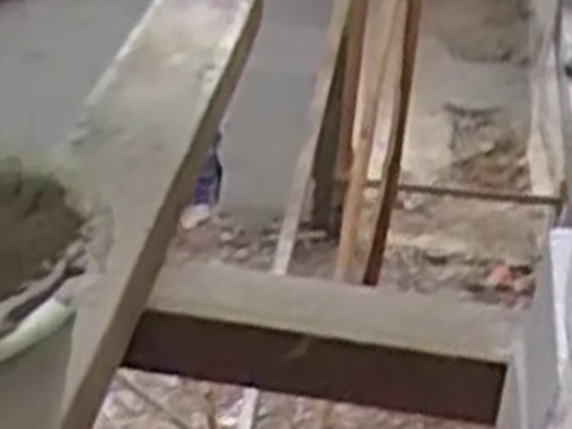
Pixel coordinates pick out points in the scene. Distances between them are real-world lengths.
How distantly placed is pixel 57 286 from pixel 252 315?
0.508 m

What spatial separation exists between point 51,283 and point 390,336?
0.579 m

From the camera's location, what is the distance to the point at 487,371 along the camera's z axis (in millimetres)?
1302

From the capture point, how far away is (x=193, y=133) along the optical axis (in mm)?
1703

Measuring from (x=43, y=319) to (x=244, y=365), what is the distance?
0.503m

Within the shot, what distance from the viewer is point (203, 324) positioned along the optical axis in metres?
1.237

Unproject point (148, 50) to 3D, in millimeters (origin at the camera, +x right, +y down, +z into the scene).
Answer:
(-199, -238, 1929)

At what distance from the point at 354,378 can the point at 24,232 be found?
44.0 centimetres

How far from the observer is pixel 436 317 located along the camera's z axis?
1.347 metres

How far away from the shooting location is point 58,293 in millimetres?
777

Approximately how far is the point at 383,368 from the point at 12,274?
1.441ft

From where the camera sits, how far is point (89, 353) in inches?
44.34

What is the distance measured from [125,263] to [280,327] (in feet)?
0.531

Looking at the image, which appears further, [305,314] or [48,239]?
[305,314]

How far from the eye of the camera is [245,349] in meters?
1.249

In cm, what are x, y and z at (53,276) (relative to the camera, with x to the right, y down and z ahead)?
(-13.9, 3.7, 78.6)

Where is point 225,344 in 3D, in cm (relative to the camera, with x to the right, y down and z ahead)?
(-5.7, 12.2, 123.7)

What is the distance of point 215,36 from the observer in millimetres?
2084

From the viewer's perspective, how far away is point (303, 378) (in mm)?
1275
